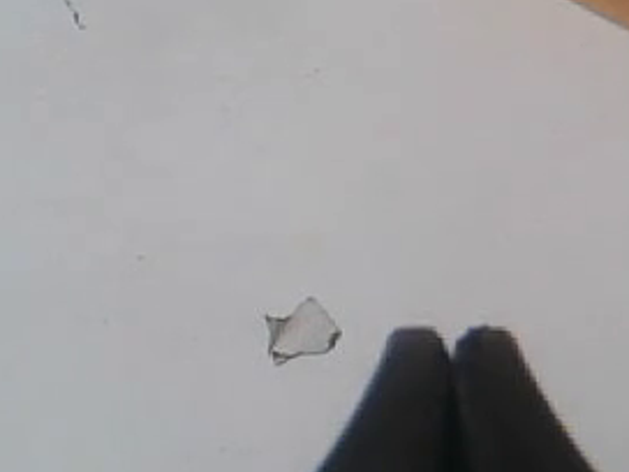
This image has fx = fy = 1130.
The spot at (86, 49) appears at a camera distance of 0.456 m.
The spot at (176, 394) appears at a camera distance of 0.321 m.
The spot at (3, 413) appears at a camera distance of 0.328 m.
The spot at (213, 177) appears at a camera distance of 0.385 m.
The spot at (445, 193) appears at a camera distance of 0.358 m.
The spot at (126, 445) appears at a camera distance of 0.312 m.
